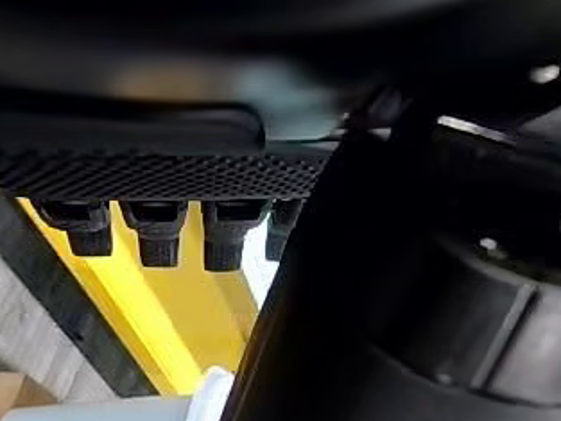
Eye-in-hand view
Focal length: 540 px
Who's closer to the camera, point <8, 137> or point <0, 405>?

Point <8, 137>, by the look of it.

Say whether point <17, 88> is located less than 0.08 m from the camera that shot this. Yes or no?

Yes.

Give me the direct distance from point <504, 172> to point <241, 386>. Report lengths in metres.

Close to 0.043 m.

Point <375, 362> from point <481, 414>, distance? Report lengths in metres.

0.013 m or so.

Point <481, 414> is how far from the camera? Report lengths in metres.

Somewhere near 0.061 m.

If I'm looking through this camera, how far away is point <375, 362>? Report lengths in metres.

It's 0.062 m away.

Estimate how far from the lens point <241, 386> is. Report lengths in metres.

0.075 m.

